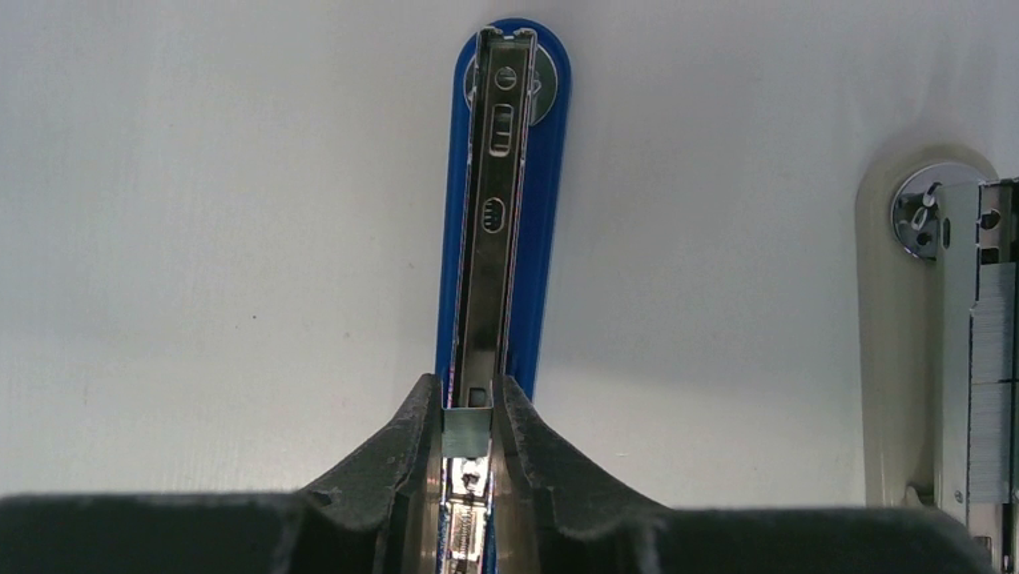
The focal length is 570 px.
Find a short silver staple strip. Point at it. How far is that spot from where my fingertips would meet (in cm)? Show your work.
Where the fingertips would meet: at (467, 386), depth ≈ 14.9 cm
Short silver staple strip: at (467, 429), depth ≈ 14.9 cm
Forward = object depth - fingertip depth = 14.9 - 14.9 = 0.0 cm
Right of the fingertips ≈ 0.0 cm
Down from the fingertips ≈ 1.1 cm
Total distance = sqrt(forward^2 + right^2 + down^2) = sqrt(0.0^2 + 0.0^2 + 1.1^2) = 1.1 cm
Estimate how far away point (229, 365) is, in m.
0.203
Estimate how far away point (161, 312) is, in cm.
20.3
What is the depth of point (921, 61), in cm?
16.7
